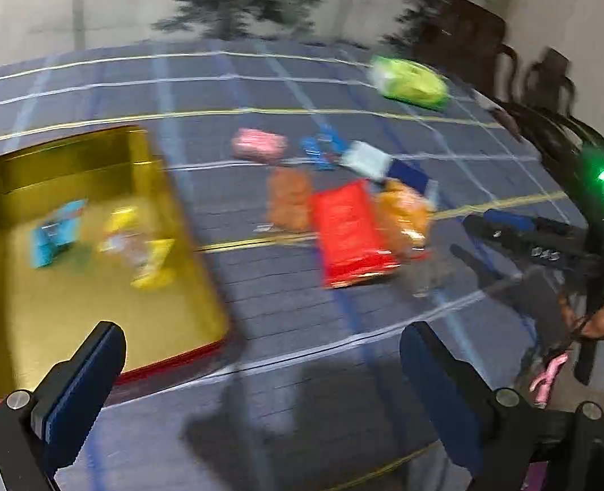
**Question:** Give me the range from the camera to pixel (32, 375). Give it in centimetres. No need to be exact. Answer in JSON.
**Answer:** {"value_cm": 18}

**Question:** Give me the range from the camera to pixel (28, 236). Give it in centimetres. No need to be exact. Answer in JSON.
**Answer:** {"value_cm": 24}

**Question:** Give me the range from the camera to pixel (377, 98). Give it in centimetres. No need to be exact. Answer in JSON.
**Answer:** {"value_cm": 57}

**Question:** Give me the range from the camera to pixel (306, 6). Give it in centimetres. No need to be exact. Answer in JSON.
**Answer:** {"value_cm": 107}

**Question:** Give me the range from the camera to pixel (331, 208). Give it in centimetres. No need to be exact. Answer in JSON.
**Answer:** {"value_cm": 33}

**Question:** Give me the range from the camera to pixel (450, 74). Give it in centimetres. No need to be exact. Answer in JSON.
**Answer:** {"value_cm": 125}

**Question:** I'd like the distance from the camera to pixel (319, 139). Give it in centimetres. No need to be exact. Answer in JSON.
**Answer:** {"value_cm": 43}

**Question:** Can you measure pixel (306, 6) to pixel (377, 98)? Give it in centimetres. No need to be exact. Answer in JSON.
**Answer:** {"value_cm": 80}

